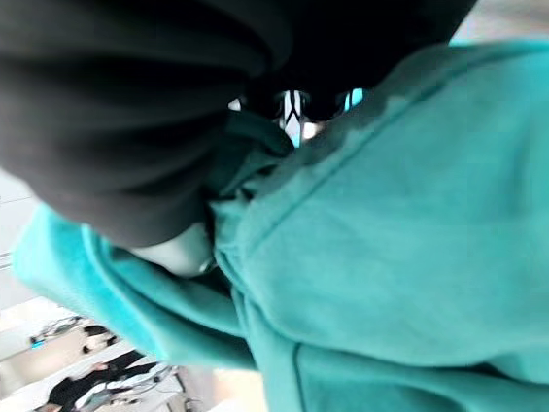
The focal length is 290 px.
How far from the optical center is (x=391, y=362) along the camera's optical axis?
0.260 ft

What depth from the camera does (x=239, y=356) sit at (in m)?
0.103

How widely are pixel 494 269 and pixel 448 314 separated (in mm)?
15

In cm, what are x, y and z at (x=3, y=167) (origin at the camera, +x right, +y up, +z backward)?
(-5.9, 0.8, -6.4)

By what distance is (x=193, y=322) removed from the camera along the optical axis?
103mm

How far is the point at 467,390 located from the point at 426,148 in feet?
0.212

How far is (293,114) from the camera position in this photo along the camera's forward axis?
0.168m

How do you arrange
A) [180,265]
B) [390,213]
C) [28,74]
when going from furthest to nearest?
[180,265]
[390,213]
[28,74]

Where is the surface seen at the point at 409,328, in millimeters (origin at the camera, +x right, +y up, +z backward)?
(35, -32, -75)

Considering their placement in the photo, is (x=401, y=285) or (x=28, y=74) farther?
(x=401, y=285)

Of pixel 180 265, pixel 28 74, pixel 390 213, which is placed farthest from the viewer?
pixel 180 265

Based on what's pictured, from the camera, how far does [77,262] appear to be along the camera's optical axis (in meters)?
0.106

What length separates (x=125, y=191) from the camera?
0.227 feet

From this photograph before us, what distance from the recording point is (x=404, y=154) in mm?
71

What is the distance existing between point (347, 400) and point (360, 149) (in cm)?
6.7

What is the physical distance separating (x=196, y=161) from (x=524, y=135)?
0.076m

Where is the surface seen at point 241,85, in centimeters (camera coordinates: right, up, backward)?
(-0.8, 2.8, -6.9)

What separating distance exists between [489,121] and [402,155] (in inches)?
0.73

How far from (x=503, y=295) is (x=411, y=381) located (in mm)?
32

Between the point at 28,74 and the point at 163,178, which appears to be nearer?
the point at 28,74

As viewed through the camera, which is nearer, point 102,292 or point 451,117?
point 451,117

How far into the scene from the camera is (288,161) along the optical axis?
3.20 inches

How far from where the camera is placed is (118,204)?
72mm
